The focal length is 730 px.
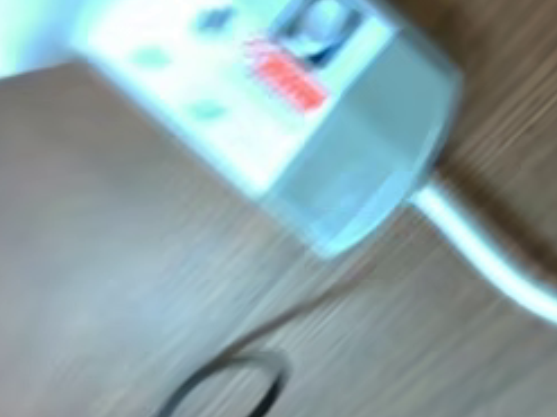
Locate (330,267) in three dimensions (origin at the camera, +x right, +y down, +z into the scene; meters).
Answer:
(0.019, 0.020, 0.256)

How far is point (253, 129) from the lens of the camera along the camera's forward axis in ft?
0.725

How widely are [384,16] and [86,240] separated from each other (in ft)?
0.492

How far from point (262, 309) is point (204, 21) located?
0.107 meters

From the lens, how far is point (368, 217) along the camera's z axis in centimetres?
21.6

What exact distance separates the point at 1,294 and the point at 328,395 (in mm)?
141

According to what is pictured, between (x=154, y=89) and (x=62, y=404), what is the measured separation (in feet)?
0.547

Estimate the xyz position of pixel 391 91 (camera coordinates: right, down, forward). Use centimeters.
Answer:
(3.2, -3.3, 20.4)

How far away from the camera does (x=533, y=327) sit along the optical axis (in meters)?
0.232

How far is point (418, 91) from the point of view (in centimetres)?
20.2

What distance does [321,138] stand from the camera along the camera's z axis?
213 mm

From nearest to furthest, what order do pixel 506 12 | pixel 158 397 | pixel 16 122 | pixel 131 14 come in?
pixel 506 12 → pixel 131 14 → pixel 16 122 → pixel 158 397

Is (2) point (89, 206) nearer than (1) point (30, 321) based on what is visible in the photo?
Yes

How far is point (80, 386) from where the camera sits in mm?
326

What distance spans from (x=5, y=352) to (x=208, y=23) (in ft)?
0.621

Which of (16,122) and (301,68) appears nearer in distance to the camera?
(301,68)

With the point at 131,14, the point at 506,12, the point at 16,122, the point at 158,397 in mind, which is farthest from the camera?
the point at 158,397

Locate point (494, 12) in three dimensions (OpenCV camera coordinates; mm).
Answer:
(62, -56, 205)

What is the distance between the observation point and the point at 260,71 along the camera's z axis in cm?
21.4

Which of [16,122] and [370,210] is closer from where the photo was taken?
[370,210]

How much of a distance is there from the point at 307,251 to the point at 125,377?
0.105 metres

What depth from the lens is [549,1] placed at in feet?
0.647

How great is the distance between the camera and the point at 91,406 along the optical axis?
327 mm
